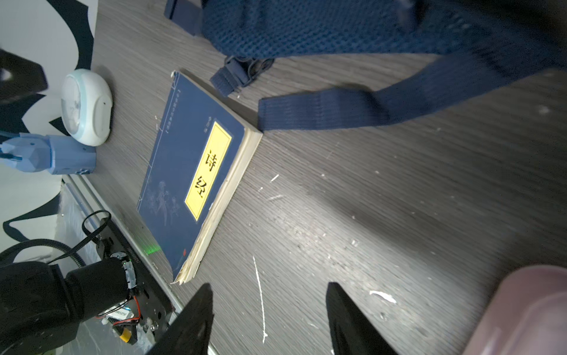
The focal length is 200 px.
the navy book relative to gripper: 8.9 centimeters to the left, then 0.2 centimeters up, then 12.3 centimeters forward
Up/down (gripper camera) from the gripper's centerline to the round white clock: Up
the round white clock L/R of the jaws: Left
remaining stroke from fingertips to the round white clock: 23.4 centimeters
